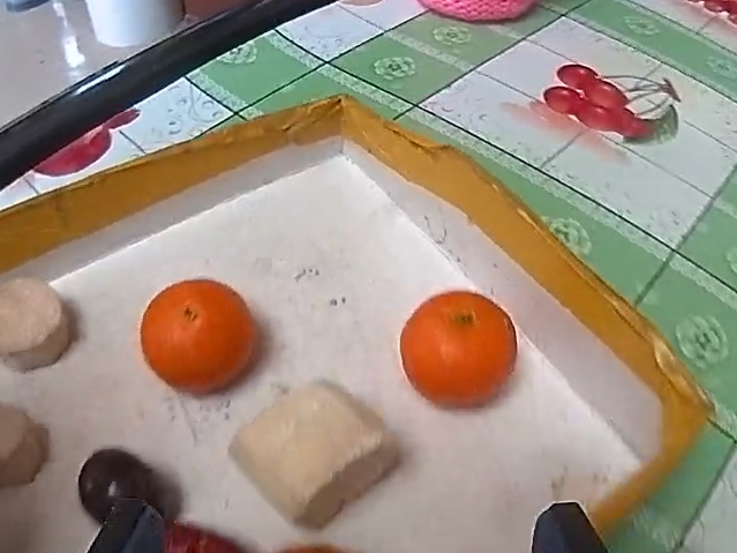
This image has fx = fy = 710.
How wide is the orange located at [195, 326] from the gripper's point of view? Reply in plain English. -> Maybe 3.5 cm.
